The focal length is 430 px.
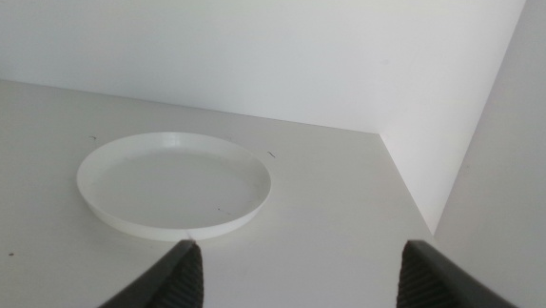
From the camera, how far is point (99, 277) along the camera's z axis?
0.324 m

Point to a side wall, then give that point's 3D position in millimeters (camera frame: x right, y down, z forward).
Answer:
[510, 125], at (319, -38, 576)

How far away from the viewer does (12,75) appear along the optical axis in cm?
63.0

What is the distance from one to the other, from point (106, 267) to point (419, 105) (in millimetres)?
490

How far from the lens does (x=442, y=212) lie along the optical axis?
0.732 m

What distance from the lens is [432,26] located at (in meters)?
0.587

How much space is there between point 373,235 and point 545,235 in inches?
8.67

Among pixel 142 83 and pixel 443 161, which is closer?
pixel 142 83

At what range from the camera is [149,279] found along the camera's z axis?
9.0 centimetres

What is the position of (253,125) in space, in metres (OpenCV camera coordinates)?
(-0.028, -0.042, 0.625)

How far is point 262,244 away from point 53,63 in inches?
17.15

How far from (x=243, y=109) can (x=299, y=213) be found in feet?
0.838

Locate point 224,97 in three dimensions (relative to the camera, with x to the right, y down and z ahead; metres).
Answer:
(-0.071, -0.083, 0.640)

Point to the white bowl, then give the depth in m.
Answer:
(175,183), 0.450 m

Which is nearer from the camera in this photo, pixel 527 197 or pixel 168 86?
pixel 527 197

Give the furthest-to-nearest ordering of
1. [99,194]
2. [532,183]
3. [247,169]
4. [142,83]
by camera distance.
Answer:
1. [142,83]
2. [532,183]
3. [247,169]
4. [99,194]

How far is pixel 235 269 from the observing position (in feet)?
1.154

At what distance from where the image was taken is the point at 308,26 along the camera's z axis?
587 mm

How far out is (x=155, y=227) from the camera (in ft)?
1.175
